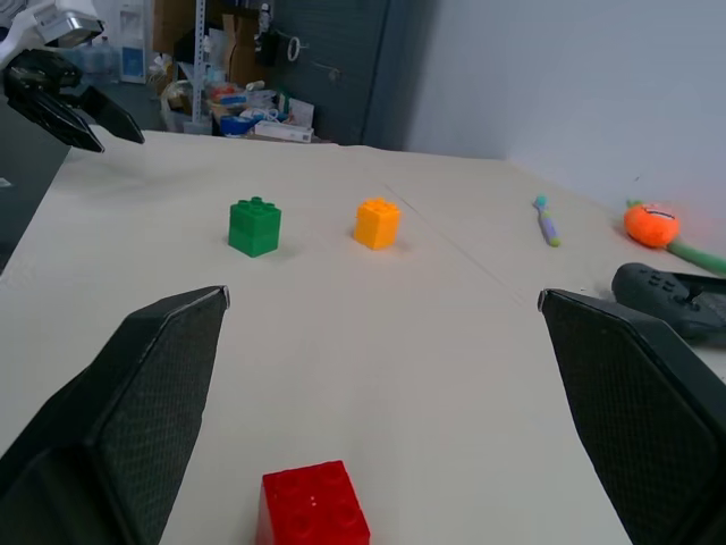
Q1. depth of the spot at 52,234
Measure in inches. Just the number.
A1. 14

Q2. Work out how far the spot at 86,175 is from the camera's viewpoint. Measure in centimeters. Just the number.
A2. 45

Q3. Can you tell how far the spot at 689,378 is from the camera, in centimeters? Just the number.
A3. 6

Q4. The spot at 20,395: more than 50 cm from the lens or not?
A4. Nope

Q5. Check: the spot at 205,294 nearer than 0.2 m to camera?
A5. Yep

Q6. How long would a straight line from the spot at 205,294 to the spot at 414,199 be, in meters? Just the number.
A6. 0.53

